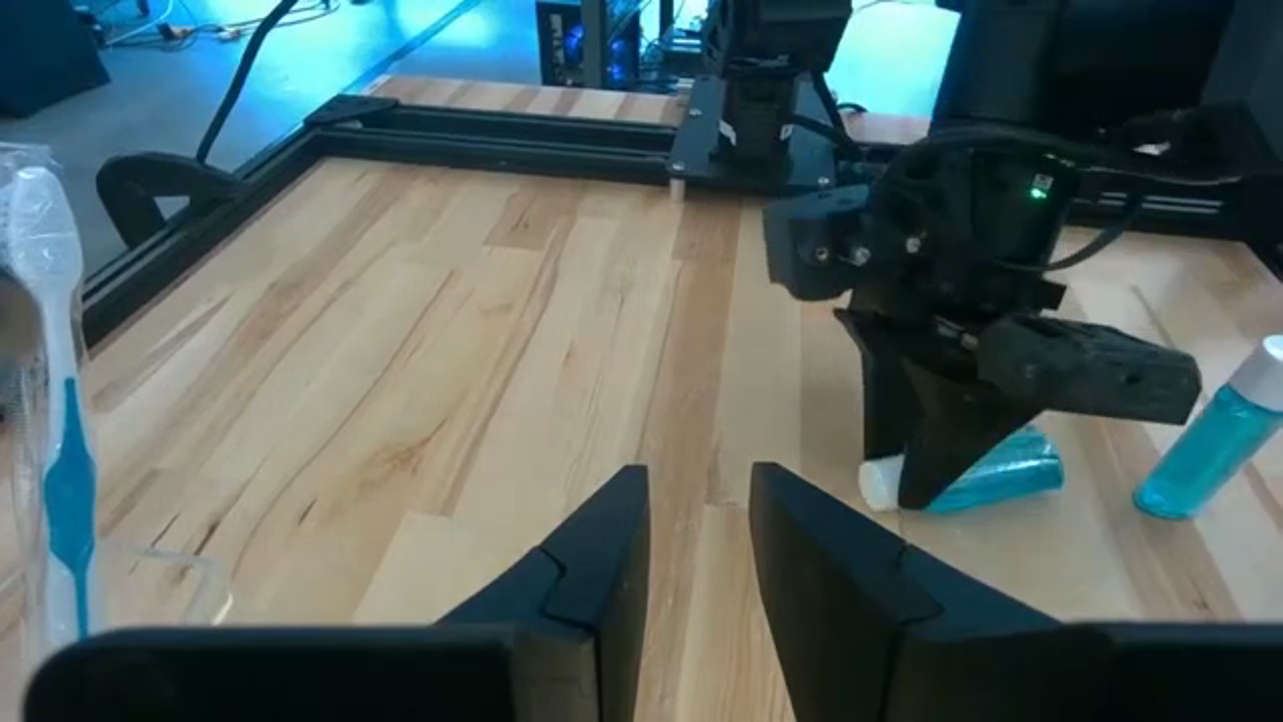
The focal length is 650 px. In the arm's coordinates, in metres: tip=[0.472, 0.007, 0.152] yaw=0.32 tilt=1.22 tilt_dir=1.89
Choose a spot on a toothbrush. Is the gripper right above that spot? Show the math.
Toothbrush: pixel (47, 261)
Spot straight below the gripper: below the image
Error right in the image ≈ -0.154 m
Error up in the image ≈ 0.062 m
Image right, in the arm's axes = (cos(yaw), sin(yaw)) = (cos(0.32), sin(0.32)) = (0.949, 0.315)
Image up, in the arm's axes = (-sin(yaw), cos(yaw)) = (-0.315, 0.949)
Move = error right × image right + error up × image up = -0.154 × (0.949, 0.315) + 0.062 × (-0.315, 0.949) = (-0.166, 0.010) m
Target = tip + move = (0.472, 0.007) + (-0.166, 0.010) = (0.306, 0.017) m
Length of the move = √((-0.166)² + 0.010²) = 0.166 m
Lined up (within 0.02 m)? 0.166 ≥ 0.02, so no
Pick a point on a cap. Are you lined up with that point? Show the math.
Cap: pixel (879, 472)
Spot straight below the gripper: below the image
Error right in the image ≈ 0.097 m
Error up in the image ≈ 0.124 m
Image right, in the arm's axes = (cos(yaw), sin(yaw)) = (cos(0.32), sin(0.32)) = (0.949, 0.315)
Image up, in the arm's axes = (-sin(yaw), cos(yaw)) = (-0.315, 0.949)
Move = error right × image right + error up × image up = 0.097 × (0.949, 0.315) + 0.124 × (-0.315, 0.949) = (0.053, 0.148) m
Target = tip + move = (0.472, 0.007) + (0.053, 0.148) = (0.525, 0.155) m
Length of the move = √(0.053² + 0.148²) = 0.157 m
Lined up (within 0.02 m)? 0.157 ≥ 0.02, so no
